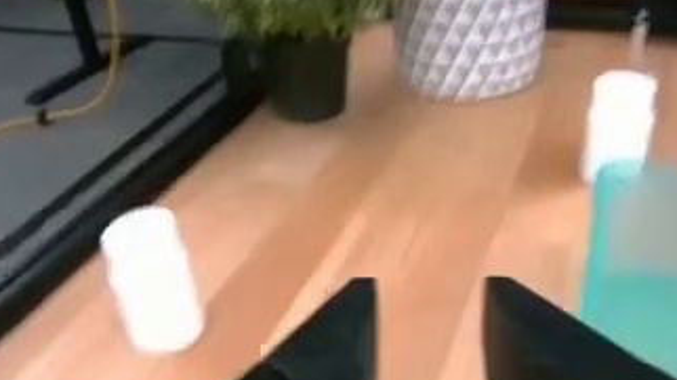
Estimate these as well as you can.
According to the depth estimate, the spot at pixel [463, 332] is thirty-five centimetres from the camera.
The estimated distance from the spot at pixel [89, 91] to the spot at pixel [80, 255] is three hundred three centimetres.
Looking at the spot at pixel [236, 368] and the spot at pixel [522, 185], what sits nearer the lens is the spot at pixel [236, 368].
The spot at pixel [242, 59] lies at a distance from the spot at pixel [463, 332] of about forty centimetres.
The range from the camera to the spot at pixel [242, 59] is sixty-six centimetres.
